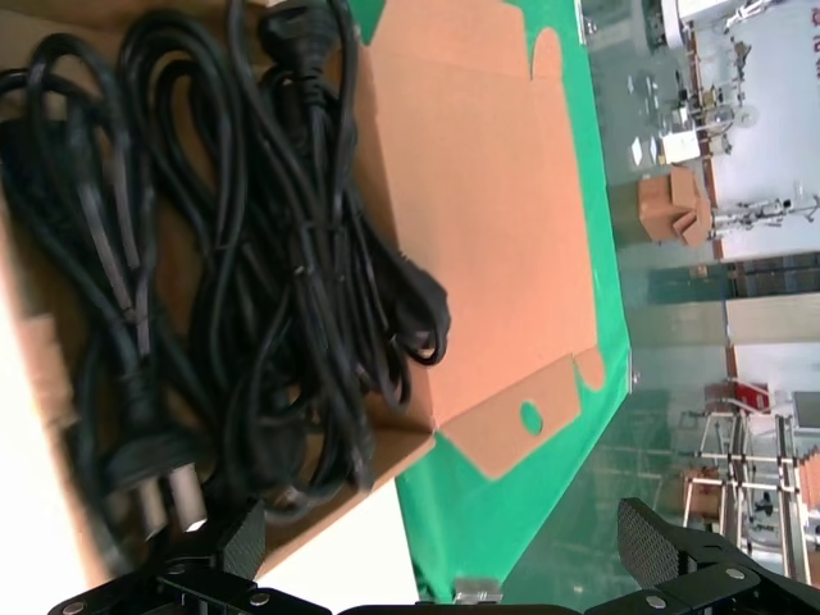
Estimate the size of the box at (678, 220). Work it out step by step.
True size: about 56.8 cm
Endpoints: (660, 176), (689, 246)
Size in pixels = sqrt((689 - 660)^2 + (246 - 176)^2) = 76 px
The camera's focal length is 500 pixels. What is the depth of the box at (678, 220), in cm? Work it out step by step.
Depth = focal length * true size / size in pixels = 500 * 56.8 / 76 = 373.7 cm
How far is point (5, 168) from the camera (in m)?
0.163
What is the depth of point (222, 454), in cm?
19.5
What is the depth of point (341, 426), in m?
0.199
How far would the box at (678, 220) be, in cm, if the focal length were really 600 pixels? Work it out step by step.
Depth = focal length * true size / size in pixels = 600 * 56.8 / 76 = 448.4 cm
